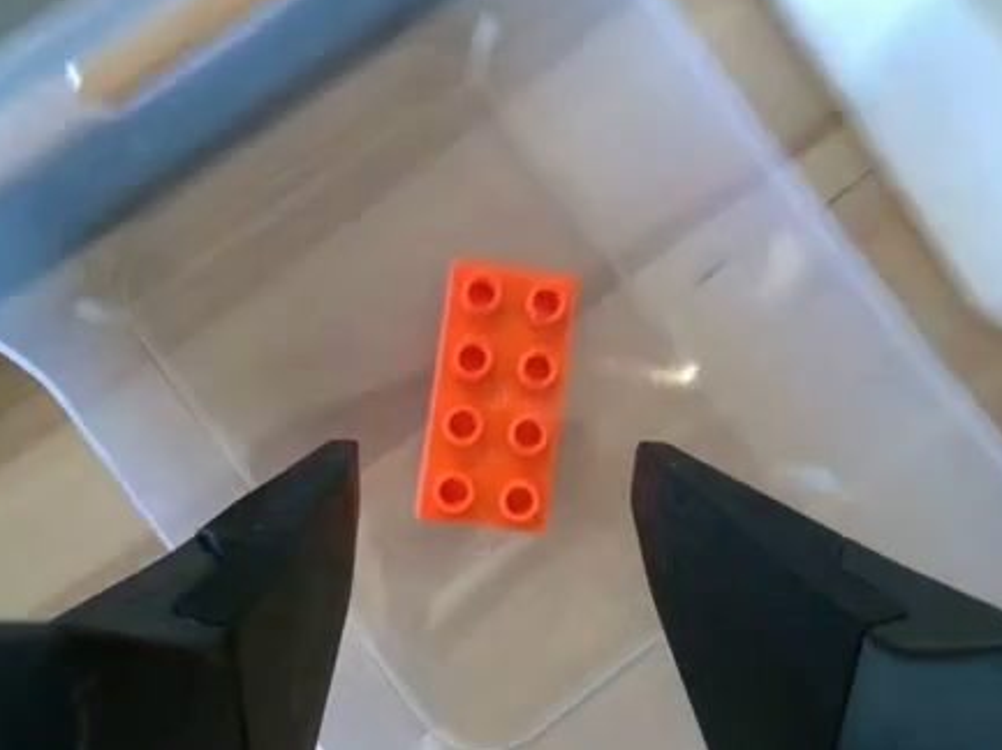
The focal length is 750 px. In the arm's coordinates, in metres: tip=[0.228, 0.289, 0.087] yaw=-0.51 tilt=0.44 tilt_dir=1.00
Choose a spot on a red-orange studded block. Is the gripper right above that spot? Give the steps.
Red-orange studded block: at (491, 390)
Spot straight below the gripper: (475, 456)
Error right in the image ≈ 0.005 m
Error up in the image ≈ 0.016 m
Image right, in the arm's axes = (cos(yaw), sin(yaw)) = (cos(-0.51), sin(-0.51)) = (0.873, -0.488)
Image up, in the arm's axes = (-sin(yaw), cos(yaw)) = (0.488, 0.873)
Move = error right × image right + error up × image up = 0.005 × (0.873, -0.488) + 0.016 × (0.488, 0.873) = (0.012, 0.012) m
New position = tip + move = (0.228, 0.289) + (0.012, 0.012) = (0.240, 0.301) m
Distance to move = √(0.012² + 0.012²) = 0.017 m
Lined up (within 0.02 m)? 0.017 < 0.02, so yes
